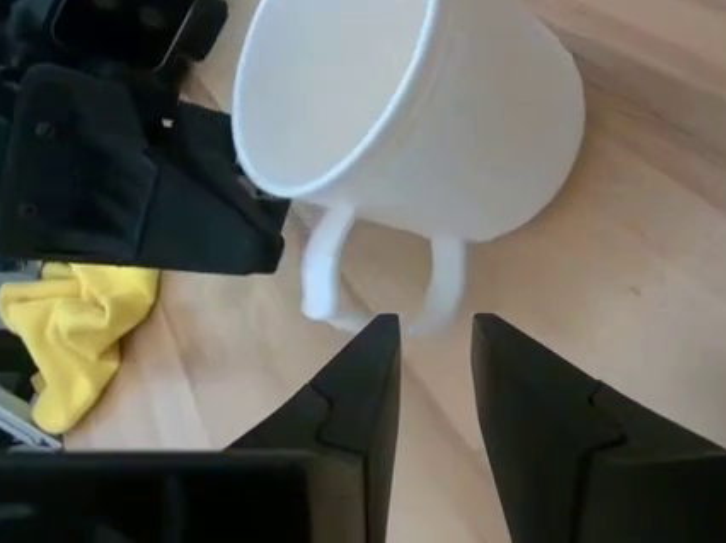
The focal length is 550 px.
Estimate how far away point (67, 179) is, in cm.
16.8
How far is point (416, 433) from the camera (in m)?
0.217
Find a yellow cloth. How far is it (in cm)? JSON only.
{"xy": [72, 312], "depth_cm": 39.6}
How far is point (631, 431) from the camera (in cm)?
6.3
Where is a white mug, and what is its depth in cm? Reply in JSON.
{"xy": [408, 99], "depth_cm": 12.4}
